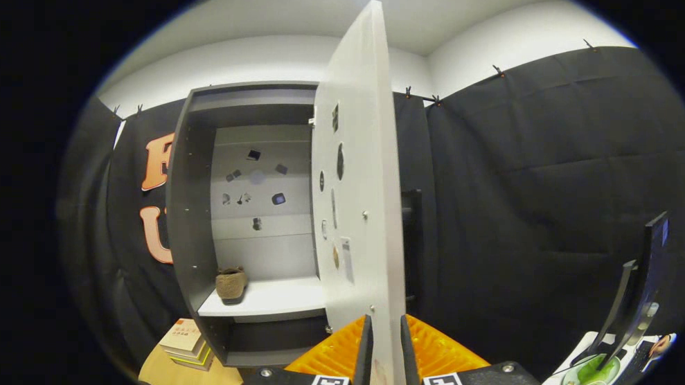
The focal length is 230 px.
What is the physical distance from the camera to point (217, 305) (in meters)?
0.411

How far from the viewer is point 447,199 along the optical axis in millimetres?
941

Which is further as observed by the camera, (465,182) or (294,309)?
(465,182)

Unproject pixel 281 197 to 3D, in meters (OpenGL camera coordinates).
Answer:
(-0.199, -0.012, -0.722)

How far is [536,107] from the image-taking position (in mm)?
548

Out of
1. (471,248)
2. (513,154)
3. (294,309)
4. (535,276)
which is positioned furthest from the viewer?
(471,248)

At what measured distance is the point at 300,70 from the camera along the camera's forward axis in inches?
41.26

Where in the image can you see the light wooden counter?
(191,383)

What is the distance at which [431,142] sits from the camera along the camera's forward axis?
1.021 m

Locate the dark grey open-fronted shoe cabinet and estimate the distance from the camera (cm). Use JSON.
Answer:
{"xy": [193, 192], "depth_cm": 50.0}

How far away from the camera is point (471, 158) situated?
2.883 feet

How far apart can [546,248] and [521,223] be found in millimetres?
148

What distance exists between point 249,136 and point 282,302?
60.2 centimetres

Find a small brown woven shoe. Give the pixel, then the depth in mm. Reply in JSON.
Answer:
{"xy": [231, 284], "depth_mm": 435}

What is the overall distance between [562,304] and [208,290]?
1.116m

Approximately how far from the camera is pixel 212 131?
642mm

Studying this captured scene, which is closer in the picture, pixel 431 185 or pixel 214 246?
pixel 214 246

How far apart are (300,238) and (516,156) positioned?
2.757ft

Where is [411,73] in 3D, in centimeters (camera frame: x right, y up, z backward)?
(42.0, 96.7, -132.5)

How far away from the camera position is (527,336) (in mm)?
468
